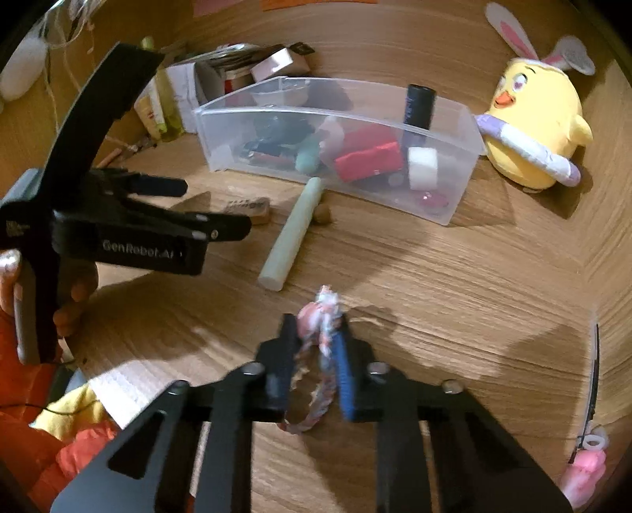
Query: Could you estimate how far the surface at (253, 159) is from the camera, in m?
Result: 0.22 m
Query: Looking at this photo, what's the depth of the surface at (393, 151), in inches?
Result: 6 in
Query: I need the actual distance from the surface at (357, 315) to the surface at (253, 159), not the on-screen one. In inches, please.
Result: 7 in
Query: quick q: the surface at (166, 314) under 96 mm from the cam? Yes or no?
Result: no
